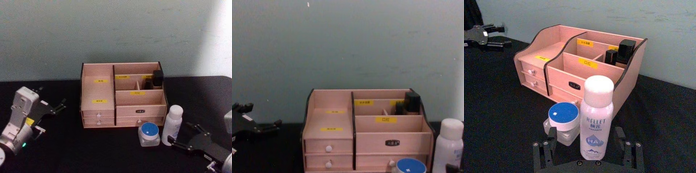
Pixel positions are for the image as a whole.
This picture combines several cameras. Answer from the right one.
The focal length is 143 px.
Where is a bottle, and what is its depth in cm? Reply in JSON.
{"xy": [597, 118], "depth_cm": 17.4}
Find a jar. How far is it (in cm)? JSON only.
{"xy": [563, 121], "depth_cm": 23.5}
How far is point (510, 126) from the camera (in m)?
0.30
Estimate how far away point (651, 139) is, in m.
0.27
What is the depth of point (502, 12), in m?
0.74
